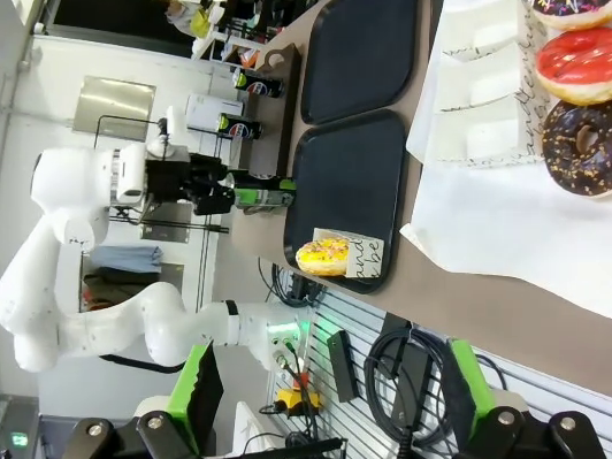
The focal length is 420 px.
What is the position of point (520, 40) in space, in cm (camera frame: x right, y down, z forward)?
(19.2, -17.2, 31.5)

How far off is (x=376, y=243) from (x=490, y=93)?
256 mm

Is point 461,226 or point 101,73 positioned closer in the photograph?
point 461,226

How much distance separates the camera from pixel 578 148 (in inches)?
10.82

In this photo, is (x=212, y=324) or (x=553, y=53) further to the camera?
(x=212, y=324)

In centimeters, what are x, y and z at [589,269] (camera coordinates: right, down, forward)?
(23.1, 3.3, 28.4)

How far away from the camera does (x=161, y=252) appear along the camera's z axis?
4.310 metres

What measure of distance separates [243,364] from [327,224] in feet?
7.195

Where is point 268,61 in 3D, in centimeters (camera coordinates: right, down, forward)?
(-10.3, -45.0, 105.4)

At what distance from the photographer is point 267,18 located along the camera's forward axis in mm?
3050

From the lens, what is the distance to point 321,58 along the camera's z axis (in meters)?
0.779

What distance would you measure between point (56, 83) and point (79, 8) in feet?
3.198

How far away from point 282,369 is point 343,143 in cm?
61.8

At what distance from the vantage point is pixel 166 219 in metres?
4.286

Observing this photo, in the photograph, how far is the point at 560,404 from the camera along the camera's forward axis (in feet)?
1.295

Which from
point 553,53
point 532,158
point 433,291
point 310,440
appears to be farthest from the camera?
point 310,440

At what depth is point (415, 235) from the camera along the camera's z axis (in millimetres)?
437

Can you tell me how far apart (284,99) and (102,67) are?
400.7 cm

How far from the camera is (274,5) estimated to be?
3049 mm

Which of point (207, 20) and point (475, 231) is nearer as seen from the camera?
point (475, 231)

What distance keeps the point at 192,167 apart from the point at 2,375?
4.861 metres

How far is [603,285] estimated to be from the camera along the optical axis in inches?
10.65

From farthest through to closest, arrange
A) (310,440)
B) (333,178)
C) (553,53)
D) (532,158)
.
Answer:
(310,440)
(333,178)
(532,158)
(553,53)
